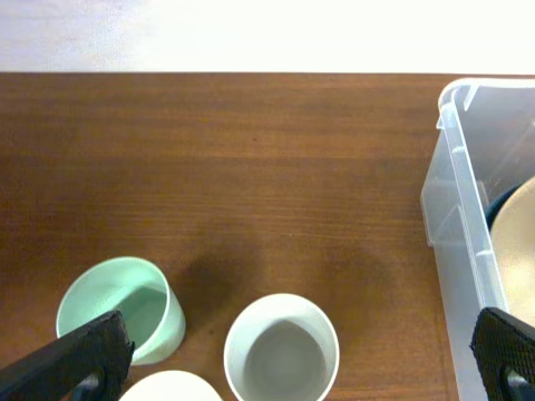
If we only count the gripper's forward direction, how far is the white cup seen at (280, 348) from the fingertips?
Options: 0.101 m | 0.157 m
0.157 m
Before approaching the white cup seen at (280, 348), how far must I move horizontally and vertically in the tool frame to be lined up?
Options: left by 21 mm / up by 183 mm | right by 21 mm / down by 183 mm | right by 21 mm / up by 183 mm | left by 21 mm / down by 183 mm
left by 21 mm / down by 183 mm
